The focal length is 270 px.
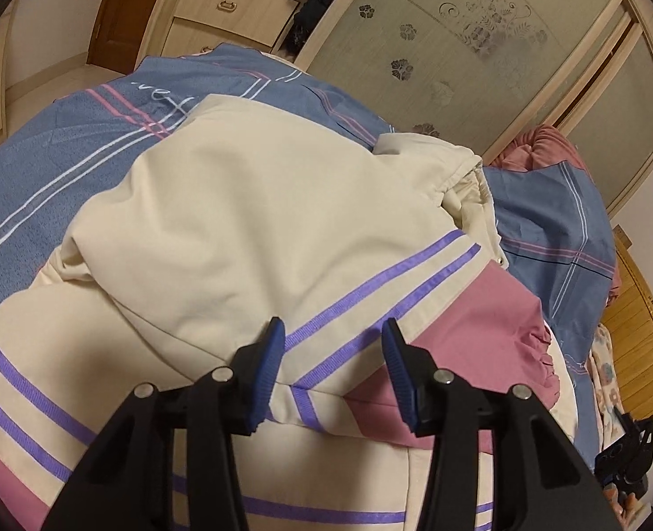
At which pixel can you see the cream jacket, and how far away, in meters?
(259, 221), 0.118 meters

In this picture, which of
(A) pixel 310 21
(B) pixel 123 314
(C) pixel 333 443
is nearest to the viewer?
(B) pixel 123 314

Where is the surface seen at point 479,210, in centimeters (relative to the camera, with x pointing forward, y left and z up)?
(32.9, -21.0, 7.5)

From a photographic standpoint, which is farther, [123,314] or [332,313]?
[332,313]

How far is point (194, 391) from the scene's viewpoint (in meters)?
0.069

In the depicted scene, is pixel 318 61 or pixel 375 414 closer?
pixel 375 414

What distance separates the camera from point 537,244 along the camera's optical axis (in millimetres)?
580

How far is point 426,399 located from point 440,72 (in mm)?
1027

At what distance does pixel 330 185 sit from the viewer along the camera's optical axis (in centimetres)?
14.2

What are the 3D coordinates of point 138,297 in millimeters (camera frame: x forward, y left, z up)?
(93, 77, -14)

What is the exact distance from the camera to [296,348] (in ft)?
0.399

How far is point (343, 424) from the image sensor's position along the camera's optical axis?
120 millimetres

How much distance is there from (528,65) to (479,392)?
1.194 metres

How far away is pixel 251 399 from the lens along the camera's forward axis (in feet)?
0.235

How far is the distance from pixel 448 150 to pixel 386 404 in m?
0.399

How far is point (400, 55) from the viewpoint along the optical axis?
0.688m

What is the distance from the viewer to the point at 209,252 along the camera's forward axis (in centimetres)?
10.7

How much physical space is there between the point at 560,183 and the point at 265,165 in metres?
0.889
